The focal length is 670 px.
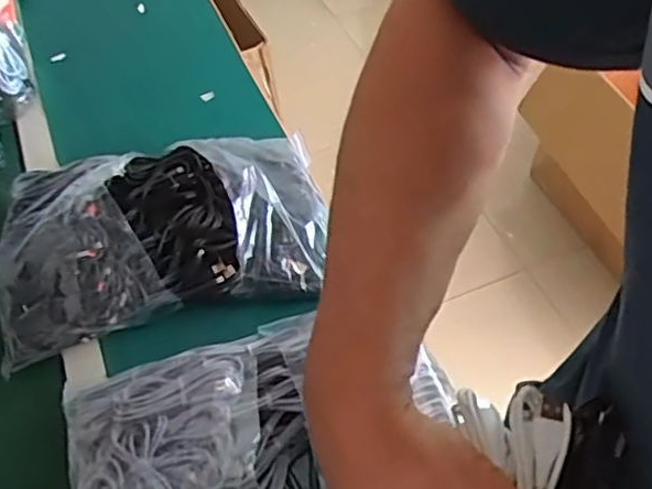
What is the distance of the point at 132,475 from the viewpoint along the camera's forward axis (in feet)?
1.82

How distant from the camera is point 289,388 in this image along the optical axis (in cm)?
62.2

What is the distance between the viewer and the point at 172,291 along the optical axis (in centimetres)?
70.7

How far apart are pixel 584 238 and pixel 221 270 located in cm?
113.8

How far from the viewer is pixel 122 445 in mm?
582

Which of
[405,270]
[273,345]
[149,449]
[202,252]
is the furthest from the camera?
[202,252]

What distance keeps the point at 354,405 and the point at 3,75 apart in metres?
0.80

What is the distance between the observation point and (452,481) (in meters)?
0.28

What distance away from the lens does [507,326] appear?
149.4 cm

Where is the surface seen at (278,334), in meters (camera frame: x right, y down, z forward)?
(-0.047, 0.088, 0.652)

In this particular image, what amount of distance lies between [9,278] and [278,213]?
0.28 metres

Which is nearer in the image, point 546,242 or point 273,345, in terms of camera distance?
point 273,345

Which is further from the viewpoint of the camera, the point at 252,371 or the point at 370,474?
the point at 252,371

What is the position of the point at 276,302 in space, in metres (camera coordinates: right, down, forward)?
(-0.053, 0.063, 0.724)

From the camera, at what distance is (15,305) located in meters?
0.68

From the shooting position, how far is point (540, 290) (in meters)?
1.51

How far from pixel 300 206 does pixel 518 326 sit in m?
0.91

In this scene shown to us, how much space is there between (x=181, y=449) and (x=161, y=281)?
0.677 feet

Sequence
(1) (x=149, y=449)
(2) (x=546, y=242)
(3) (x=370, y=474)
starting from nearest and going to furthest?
(3) (x=370, y=474) < (1) (x=149, y=449) < (2) (x=546, y=242)

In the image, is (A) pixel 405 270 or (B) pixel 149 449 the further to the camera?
(B) pixel 149 449

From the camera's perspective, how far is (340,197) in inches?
13.44

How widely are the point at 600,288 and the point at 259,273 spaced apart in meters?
1.13

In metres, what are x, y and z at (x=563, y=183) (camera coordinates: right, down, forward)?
(0.553, -0.142, 1.538)
